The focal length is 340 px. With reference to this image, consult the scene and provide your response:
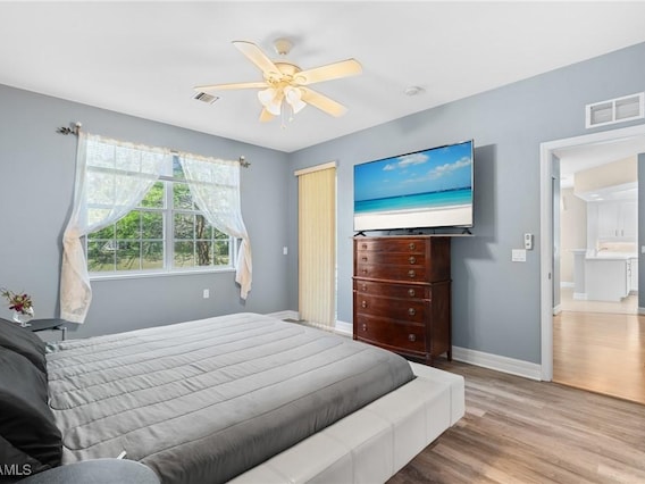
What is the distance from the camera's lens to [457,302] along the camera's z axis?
3.64 metres

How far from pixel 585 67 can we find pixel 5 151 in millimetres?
5234

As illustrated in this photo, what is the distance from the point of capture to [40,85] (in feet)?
10.5

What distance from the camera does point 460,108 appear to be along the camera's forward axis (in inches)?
142

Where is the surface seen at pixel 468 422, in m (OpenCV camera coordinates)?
(1.00, 1.23, 2.35)

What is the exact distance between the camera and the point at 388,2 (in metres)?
2.11

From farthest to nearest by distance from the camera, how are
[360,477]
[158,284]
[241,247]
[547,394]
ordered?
[241,247] > [158,284] > [547,394] > [360,477]

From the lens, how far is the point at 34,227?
10.9 ft

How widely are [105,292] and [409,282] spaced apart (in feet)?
10.8

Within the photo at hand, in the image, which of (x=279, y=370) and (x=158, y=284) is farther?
(x=158, y=284)

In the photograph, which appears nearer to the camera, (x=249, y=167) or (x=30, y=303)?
(x=30, y=303)

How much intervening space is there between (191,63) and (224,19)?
2.23 ft

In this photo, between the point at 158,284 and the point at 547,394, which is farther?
the point at 158,284

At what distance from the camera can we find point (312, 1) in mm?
2103

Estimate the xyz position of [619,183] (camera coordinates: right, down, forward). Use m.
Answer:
(6.13, -1.21, 7.15)

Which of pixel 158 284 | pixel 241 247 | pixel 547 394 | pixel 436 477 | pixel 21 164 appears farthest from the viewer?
pixel 241 247

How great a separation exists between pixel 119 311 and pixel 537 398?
417cm

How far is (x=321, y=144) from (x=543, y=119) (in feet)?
9.31

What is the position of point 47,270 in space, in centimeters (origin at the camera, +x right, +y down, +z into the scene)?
(-278, 29, 339)

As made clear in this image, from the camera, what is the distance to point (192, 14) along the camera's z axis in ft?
7.22

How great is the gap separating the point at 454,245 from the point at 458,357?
117 cm

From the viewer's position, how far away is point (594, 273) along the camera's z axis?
6.89 meters

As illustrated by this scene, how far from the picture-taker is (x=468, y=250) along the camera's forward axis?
3576 millimetres
